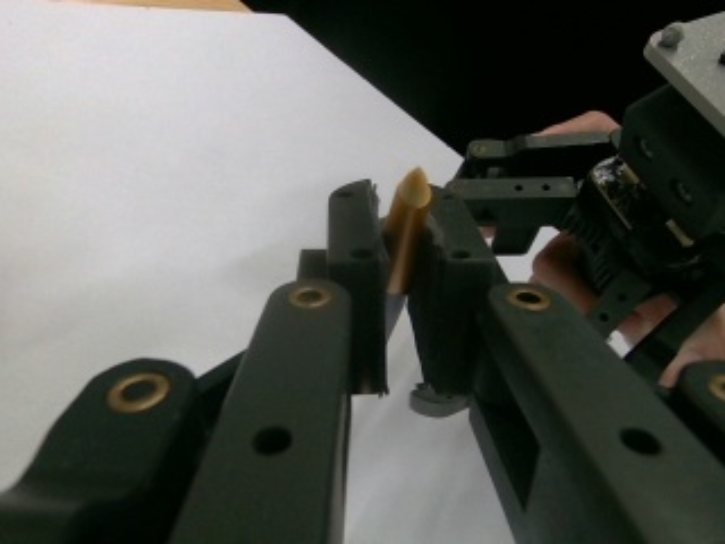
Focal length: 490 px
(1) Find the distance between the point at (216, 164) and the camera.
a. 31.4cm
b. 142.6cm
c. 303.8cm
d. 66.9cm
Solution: a.
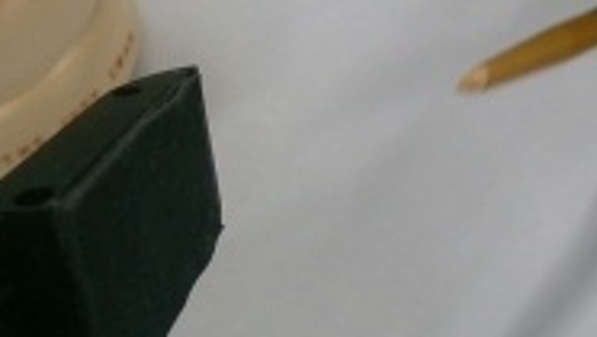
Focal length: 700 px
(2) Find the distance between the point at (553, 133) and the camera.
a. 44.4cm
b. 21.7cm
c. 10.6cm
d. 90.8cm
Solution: b.
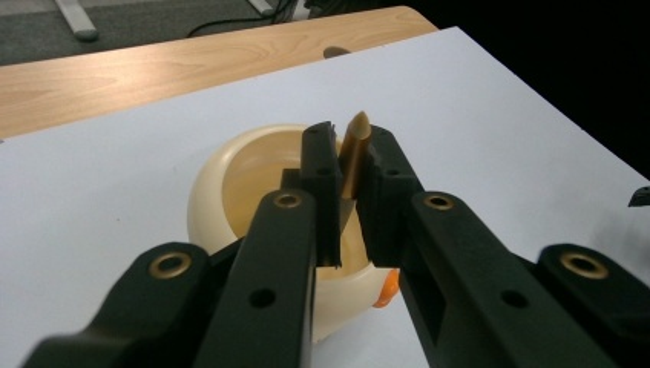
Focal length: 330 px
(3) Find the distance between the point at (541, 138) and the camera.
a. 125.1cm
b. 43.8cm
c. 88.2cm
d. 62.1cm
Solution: b.
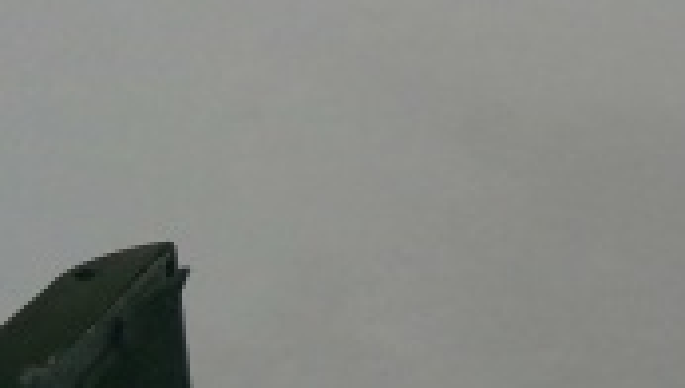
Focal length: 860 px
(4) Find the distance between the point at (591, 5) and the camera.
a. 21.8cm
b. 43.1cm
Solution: a.
